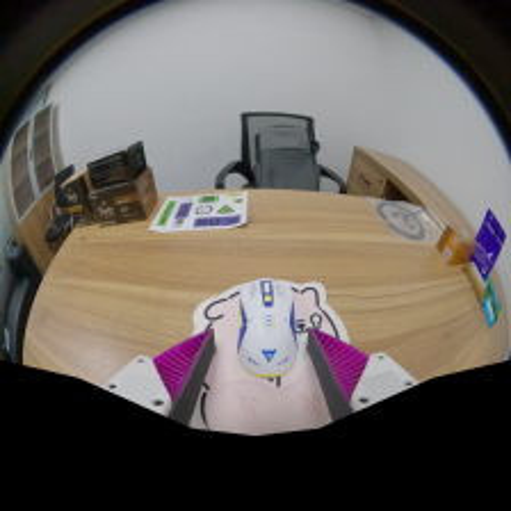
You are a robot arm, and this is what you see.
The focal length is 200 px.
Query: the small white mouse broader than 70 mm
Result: no
